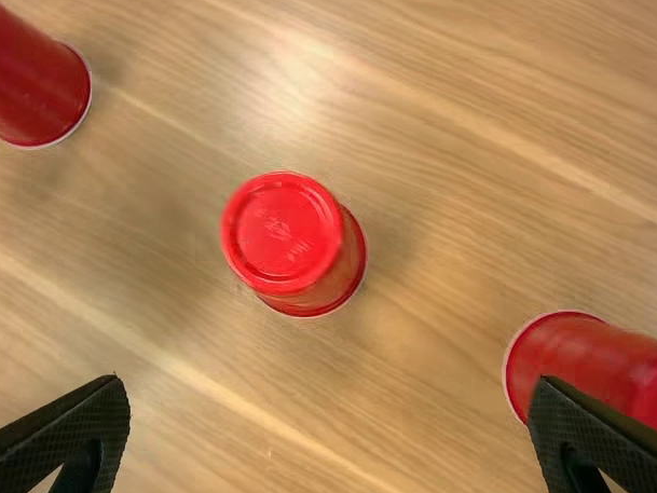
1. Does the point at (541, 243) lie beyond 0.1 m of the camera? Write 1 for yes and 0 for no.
1
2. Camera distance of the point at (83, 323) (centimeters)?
Roughly 32 cm from the viewpoint.
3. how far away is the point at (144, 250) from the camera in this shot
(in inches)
Roughly 13 in.
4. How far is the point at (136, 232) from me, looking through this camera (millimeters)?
Maybe 330 mm.
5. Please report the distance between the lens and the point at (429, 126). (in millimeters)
It's 329 mm away.
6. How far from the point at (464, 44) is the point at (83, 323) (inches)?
Roughly 15 in in a straight line.
